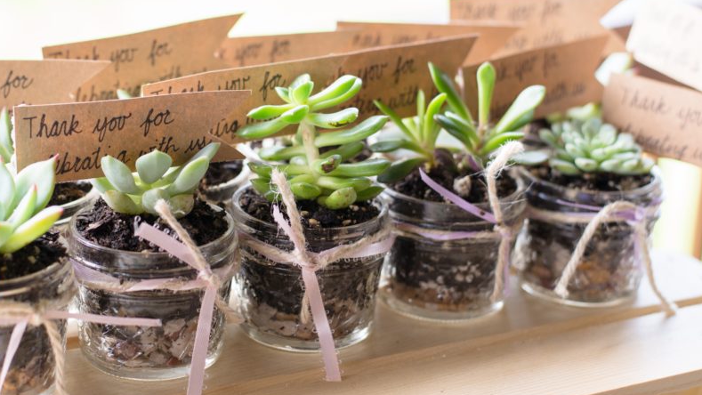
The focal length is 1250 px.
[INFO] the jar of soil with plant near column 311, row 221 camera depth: 51.0 cm
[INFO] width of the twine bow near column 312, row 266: 5.0 cm
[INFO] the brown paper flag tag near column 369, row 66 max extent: 14.8 cm
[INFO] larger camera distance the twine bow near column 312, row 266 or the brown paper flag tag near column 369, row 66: The brown paper flag tag
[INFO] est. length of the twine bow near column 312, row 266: 8.7 cm
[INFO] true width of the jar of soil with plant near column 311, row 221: 6.2 cm
